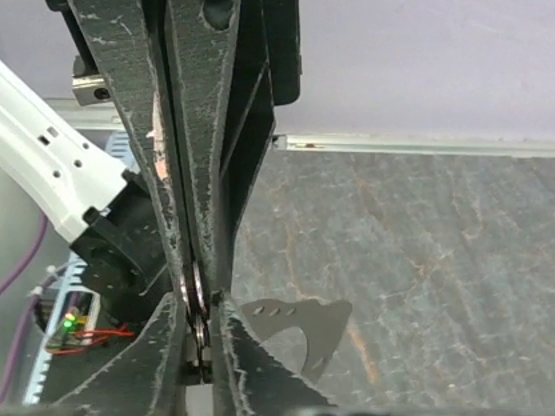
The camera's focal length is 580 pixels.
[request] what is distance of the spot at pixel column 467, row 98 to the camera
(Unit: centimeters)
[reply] 73.6 cm
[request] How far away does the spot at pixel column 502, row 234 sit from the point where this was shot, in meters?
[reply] 0.614 m
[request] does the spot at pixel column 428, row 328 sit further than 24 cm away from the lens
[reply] yes
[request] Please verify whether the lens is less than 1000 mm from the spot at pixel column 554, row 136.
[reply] yes
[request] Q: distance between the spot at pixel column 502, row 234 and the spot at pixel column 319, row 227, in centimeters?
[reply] 18.3 cm
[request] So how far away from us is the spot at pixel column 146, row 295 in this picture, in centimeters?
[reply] 46.7 cm
